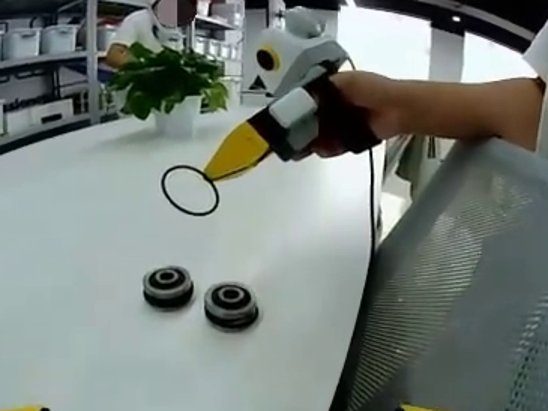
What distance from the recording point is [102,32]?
221.3cm

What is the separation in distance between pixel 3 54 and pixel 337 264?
2.507 meters

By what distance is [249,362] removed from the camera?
0.203m

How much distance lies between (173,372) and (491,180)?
30.1 cm

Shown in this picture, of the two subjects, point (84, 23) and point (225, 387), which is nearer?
point (225, 387)

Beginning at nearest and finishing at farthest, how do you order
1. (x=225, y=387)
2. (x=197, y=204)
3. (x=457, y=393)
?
(x=457, y=393), (x=225, y=387), (x=197, y=204)

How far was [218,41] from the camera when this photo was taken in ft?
13.011

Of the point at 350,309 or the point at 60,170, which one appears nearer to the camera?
the point at 350,309

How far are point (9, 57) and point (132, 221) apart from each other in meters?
2.213

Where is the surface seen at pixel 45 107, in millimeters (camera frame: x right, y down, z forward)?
(-1789, -912, 2021)

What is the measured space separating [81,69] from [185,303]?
319.2 cm

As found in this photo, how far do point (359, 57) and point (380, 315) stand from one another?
19.477ft

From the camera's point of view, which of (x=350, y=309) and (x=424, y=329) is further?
(x=350, y=309)

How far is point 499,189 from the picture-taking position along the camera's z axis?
0.217 m

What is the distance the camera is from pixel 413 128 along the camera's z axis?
0.286 meters

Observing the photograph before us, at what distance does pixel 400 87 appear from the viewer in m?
0.271

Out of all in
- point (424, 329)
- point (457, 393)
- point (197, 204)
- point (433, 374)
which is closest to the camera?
point (457, 393)

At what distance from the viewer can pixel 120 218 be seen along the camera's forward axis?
0.390 m

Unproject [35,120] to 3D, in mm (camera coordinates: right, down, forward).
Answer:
(-1840, -791, 1955)

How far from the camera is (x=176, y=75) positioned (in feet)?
2.678

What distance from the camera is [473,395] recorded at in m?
0.119

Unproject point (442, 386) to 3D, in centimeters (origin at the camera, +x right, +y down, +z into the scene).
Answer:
(10.3, 9.8, 14.4)

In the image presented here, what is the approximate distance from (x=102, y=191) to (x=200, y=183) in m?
0.168
